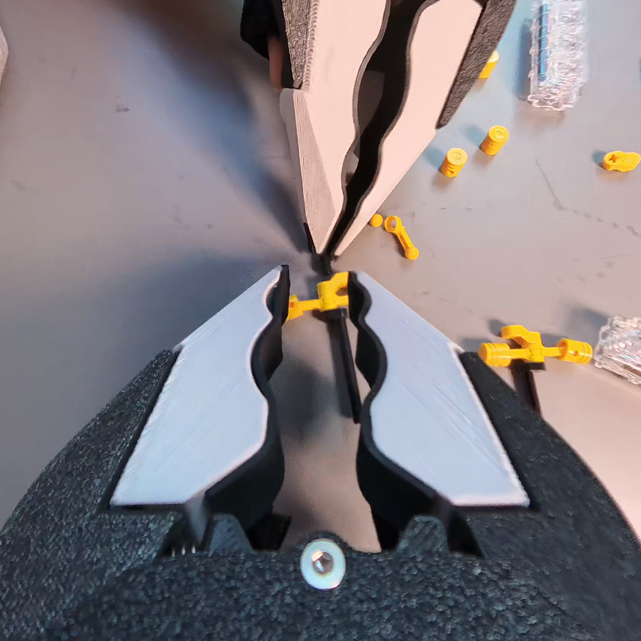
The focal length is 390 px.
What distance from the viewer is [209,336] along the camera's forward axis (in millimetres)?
101

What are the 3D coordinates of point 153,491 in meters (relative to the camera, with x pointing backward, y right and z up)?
(-0.065, -0.028, -0.028)

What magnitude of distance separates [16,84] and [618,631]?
11.25 inches

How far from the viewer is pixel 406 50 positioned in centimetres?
13.2

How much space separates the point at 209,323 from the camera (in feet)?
0.350

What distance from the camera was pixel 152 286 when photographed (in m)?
0.172

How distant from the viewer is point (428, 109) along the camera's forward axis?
14.7 centimetres

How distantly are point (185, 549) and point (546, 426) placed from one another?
7.0 centimetres

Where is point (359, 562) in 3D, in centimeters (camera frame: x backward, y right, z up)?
(-5.3, 0.5, -3.2)

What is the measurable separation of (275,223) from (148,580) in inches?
6.01

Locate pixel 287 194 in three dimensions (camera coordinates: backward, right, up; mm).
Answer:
(-185, -15, 61)

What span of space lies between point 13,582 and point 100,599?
0.051 feet

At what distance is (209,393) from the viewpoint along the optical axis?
84 millimetres

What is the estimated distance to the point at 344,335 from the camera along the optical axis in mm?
166

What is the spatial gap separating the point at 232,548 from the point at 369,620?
0.070ft

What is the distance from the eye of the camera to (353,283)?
13.0cm

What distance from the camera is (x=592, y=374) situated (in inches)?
6.65

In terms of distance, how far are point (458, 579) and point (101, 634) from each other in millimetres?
44
